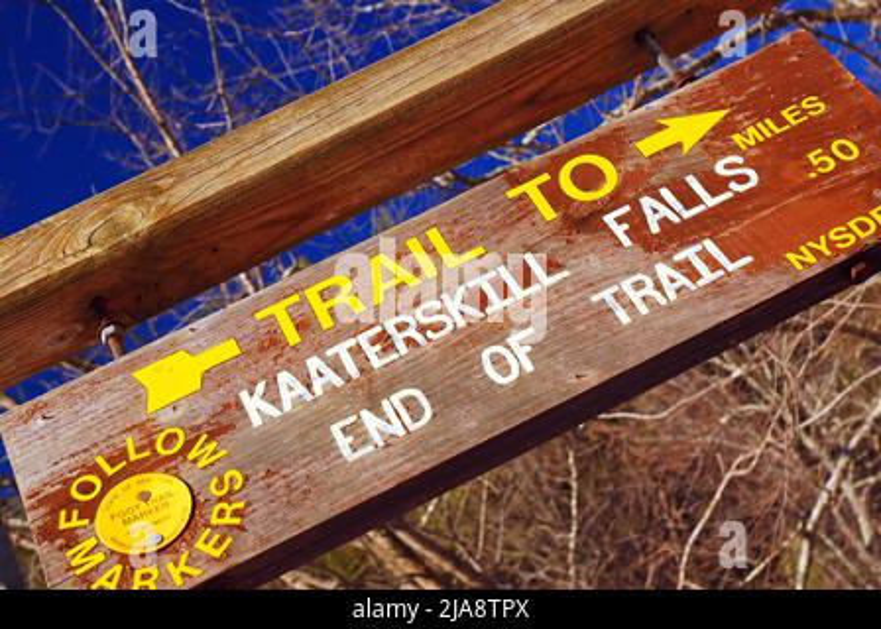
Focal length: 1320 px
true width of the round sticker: 7.5 centimeters
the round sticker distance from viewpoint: 96.3 centimeters
